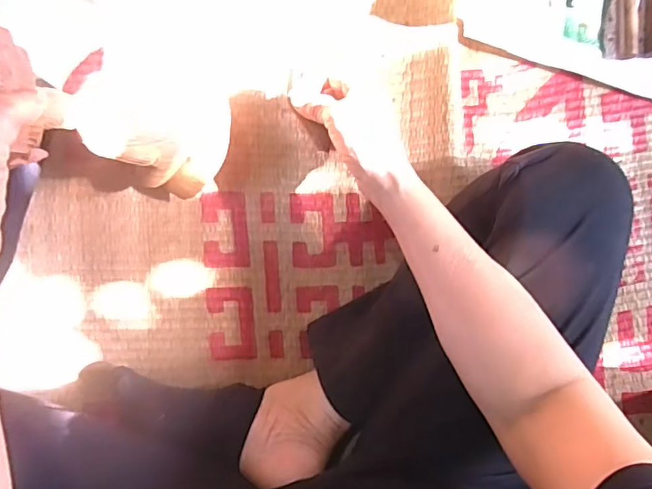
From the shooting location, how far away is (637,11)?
478mm

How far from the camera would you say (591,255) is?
1.248ft

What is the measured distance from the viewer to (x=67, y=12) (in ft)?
1.614

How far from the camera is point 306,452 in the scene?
18.29 inches

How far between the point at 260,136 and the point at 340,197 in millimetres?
100

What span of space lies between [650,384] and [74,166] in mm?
630

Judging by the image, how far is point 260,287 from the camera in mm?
527

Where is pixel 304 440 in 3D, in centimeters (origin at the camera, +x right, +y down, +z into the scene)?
(-1.6, 17.3, 46.8)

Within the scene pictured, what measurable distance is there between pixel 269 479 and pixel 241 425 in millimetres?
58

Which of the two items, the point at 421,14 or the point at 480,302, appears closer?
the point at 480,302

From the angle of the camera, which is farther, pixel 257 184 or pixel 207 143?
pixel 257 184

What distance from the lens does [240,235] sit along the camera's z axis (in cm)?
52.7

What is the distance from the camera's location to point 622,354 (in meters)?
0.512

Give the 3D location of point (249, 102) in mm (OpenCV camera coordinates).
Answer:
(-72, -141, 520)

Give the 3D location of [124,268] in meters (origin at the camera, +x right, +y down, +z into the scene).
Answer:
(-0.190, 0.022, 0.531)

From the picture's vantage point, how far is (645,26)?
0.482 metres

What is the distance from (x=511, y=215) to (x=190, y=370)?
1.130 feet

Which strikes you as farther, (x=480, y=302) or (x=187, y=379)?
(x=187, y=379)

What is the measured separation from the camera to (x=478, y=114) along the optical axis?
0.509 meters

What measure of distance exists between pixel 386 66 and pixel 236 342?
0.316 metres

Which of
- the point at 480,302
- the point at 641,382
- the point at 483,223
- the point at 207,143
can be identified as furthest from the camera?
the point at 641,382

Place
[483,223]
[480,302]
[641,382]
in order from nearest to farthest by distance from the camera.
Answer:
[480,302], [483,223], [641,382]

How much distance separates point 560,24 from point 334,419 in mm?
453
